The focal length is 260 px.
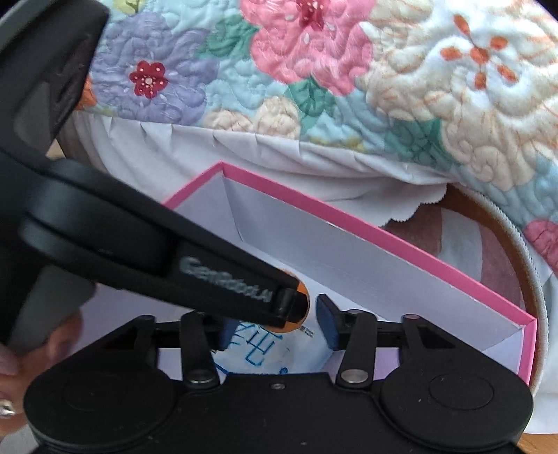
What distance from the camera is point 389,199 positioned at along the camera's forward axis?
0.229m

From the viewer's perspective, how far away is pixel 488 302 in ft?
0.414

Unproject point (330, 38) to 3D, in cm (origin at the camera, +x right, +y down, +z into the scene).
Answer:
(3.9, -14.9, 14.3)

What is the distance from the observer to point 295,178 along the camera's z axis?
26.7 cm

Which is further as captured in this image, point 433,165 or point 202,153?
point 202,153

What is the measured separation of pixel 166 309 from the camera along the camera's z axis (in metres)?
0.224

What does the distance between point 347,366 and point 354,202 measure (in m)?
0.232

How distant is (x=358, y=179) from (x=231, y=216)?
0.133 meters

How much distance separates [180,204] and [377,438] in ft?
0.651

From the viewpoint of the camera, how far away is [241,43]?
19.2cm

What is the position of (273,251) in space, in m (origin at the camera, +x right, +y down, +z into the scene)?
(-0.004, 0.010, 0.265)

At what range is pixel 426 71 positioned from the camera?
9.9cm

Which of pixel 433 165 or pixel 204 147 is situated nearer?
pixel 433 165

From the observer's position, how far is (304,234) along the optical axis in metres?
0.208

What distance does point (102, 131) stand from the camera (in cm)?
27.0

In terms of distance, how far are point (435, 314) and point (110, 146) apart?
413mm

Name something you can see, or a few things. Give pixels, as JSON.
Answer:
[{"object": "sponge", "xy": [285, 329]}]

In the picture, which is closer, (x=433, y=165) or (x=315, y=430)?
(x=315, y=430)
